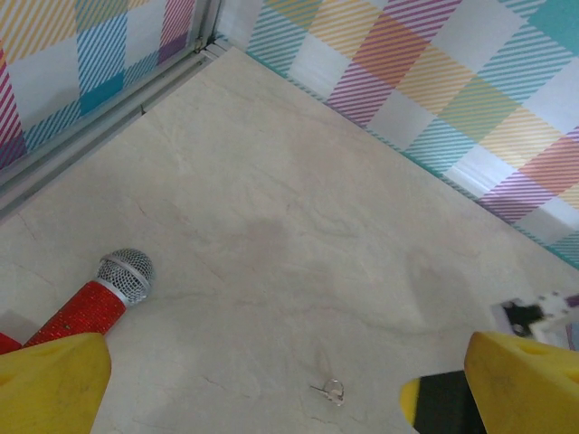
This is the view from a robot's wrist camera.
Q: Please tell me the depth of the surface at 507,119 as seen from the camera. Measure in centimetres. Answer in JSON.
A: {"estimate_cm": 57.1}
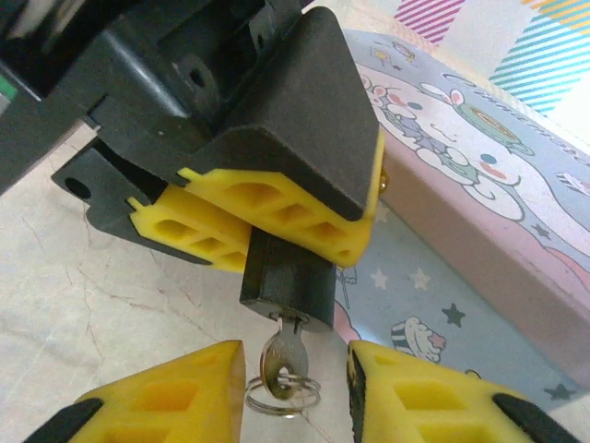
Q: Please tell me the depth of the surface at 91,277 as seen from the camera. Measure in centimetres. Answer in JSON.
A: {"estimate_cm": 14.7}
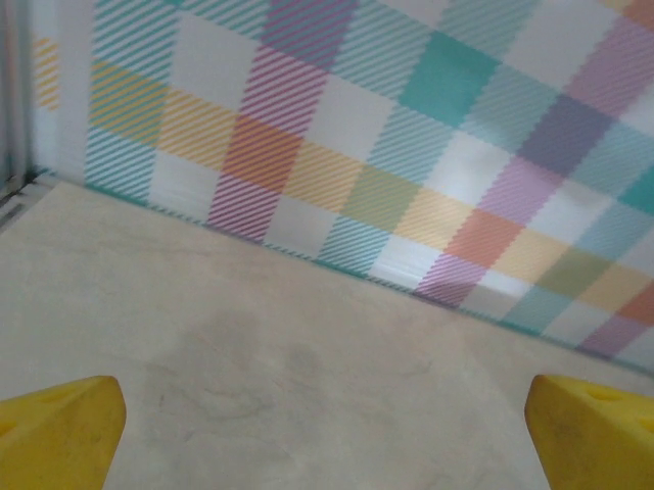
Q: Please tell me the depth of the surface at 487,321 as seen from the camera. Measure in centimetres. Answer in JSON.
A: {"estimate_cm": 70.3}
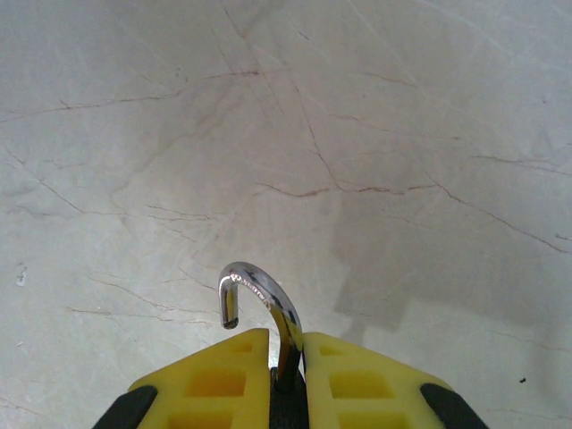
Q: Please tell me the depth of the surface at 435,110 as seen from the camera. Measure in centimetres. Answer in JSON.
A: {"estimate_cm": 12.4}
